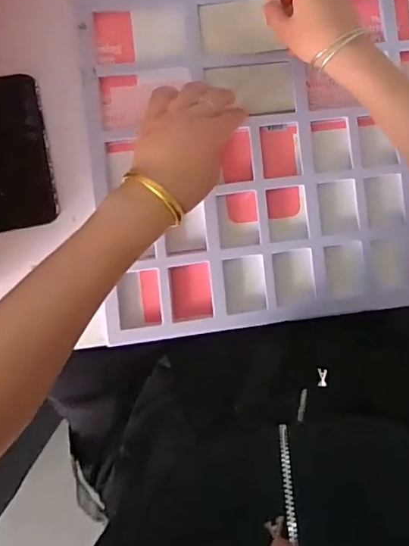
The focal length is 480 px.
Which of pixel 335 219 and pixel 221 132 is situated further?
pixel 335 219

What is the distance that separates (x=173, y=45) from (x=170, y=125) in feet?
0.401

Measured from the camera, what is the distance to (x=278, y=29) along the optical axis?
1.273ft

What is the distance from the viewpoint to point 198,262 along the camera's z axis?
0.508m

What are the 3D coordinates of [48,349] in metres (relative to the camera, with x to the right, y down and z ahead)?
(-0.104, 0.044, 0.394)

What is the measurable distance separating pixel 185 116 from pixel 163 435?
0.284 m

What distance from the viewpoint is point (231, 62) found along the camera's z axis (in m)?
0.455

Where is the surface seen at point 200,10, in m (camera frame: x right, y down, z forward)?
(-0.008, -0.261, 0.440)

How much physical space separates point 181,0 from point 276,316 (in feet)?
1.106

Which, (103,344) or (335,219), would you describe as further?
(103,344)

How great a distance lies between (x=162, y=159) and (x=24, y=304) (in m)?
0.141

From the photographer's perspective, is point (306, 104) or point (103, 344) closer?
point (306, 104)

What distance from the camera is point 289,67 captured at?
0.448 meters

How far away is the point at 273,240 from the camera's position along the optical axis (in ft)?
1.633

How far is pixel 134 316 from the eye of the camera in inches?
21.06

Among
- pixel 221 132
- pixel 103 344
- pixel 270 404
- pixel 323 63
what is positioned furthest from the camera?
pixel 103 344

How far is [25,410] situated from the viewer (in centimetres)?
39.8

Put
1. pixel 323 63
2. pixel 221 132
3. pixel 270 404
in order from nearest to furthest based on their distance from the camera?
pixel 323 63
pixel 221 132
pixel 270 404

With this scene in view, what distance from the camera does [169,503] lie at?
0.451 m

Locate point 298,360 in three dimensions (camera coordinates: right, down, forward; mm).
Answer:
(93, 76, 490)

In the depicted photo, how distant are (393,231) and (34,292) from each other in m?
0.332

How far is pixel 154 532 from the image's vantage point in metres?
0.439

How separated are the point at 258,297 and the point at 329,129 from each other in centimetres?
18.7
